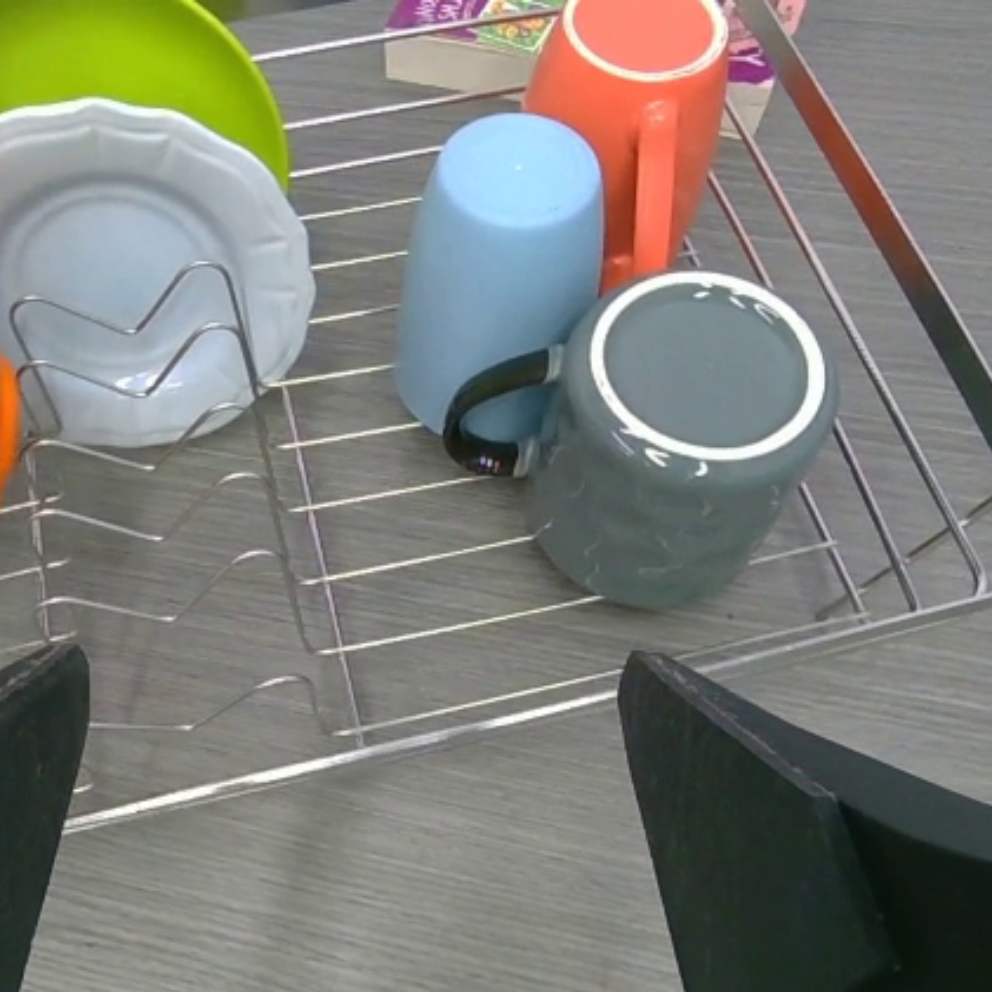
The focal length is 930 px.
[request] Is a left pan the correct fix for the pale blue-white plate at pixel 107,260 being off-centre?
[reply] yes
[request] Which side edge, right or left, could the lime-green plate at pixel 81,71 reach with the shorter sideways trip?
[reply] left
